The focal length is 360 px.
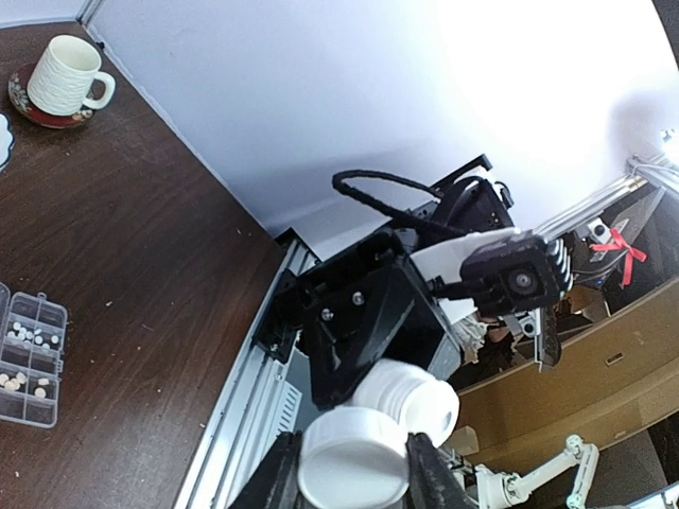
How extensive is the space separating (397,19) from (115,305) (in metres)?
0.625

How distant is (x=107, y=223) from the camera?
0.401 metres

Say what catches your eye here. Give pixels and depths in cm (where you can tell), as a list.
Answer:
- dark red saucer [20,98]
- single white cap [355,471]: 7.7 cm

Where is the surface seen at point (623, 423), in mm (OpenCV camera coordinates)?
(2086, 1207, 1988)

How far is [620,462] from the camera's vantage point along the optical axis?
2117 millimetres

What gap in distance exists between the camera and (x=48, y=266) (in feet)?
1.001

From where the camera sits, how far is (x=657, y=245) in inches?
122.55

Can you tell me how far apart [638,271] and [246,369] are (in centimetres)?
441.5

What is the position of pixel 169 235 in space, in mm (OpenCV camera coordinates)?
(-270, -44, 489)

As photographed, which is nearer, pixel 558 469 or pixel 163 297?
pixel 163 297

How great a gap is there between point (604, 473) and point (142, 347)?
343.9 cm

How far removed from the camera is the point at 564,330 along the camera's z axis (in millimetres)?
2879

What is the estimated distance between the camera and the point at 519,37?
50.7 centimetres

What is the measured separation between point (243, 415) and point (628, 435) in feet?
10.249

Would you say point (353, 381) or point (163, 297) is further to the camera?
point (163, 297)

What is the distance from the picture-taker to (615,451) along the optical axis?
2.197 meters

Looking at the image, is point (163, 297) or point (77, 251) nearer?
point (77, 251)

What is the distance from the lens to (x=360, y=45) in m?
0.558
